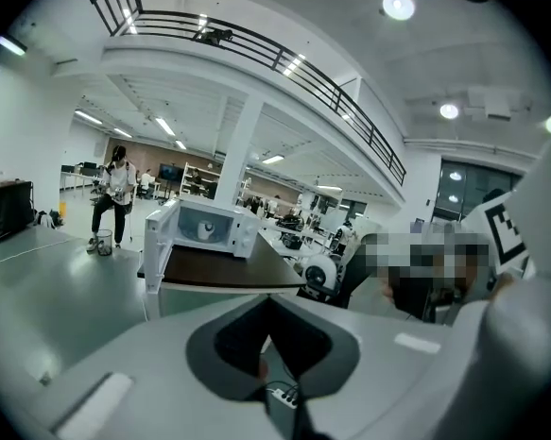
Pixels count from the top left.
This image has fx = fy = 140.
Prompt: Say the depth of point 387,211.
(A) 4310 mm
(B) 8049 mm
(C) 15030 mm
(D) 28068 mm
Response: A

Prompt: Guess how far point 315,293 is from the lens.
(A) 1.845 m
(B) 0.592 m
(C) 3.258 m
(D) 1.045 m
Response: D

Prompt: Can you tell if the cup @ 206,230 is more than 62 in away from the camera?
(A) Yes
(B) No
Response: B

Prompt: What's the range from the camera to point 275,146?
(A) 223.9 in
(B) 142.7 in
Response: B

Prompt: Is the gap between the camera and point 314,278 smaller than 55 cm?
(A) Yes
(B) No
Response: B

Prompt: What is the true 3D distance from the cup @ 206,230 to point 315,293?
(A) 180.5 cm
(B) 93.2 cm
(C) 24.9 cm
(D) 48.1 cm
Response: B

